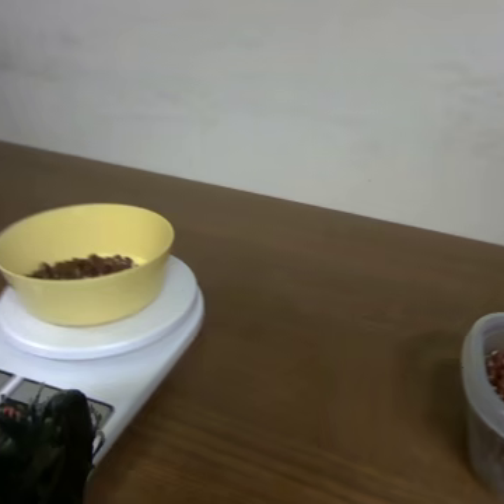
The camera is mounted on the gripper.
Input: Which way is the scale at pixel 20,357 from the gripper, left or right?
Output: left
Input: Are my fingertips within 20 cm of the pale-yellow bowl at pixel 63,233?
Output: no
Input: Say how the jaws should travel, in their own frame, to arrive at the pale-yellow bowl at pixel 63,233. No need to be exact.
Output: left by 20 cm / down by 7 cm / forward by 26 cm
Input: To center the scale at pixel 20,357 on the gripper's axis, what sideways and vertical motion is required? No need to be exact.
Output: left by 20 cm / down by 12 cm
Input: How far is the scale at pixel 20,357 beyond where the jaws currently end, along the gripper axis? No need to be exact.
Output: approx. 17 cm
